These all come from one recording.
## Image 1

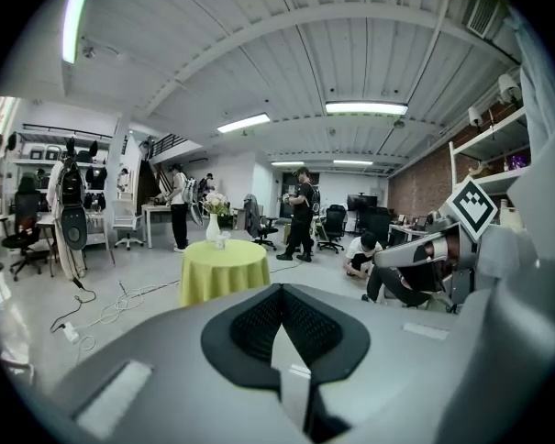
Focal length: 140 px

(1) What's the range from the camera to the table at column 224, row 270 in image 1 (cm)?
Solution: 60 cm
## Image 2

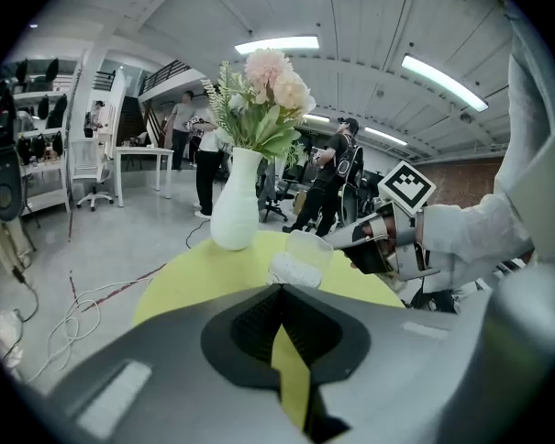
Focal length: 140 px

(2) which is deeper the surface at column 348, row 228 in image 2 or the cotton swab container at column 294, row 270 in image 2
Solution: The surface at column 348, row 228 in image 2
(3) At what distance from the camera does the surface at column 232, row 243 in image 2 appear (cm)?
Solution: 26 cm
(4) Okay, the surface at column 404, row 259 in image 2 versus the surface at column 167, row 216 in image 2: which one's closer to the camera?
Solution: The surface at column 404, row 259 in image 2
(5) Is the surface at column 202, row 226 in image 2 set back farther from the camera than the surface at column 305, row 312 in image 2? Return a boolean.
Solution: True
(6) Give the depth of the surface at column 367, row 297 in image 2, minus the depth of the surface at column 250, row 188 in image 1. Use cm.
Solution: -422 cm
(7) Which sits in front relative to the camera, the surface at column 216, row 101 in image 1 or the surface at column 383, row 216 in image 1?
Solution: The surface at column 216, row 101 in image 1
